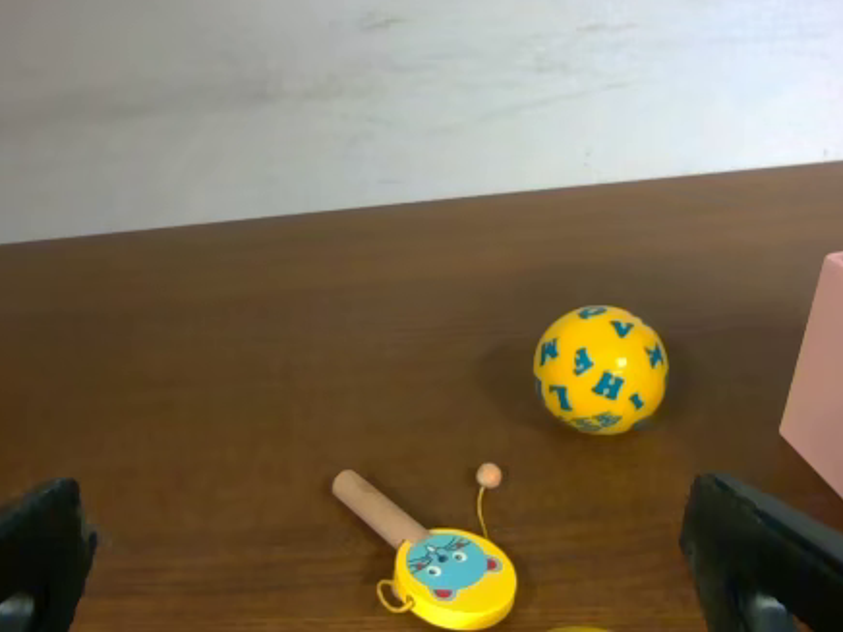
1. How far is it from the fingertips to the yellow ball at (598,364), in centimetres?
The gap is 24.2 centimetres.
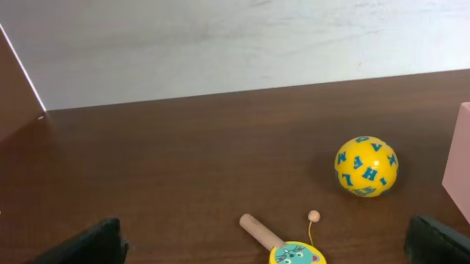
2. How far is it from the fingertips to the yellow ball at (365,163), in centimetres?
The gap is 24.2 centimetres.
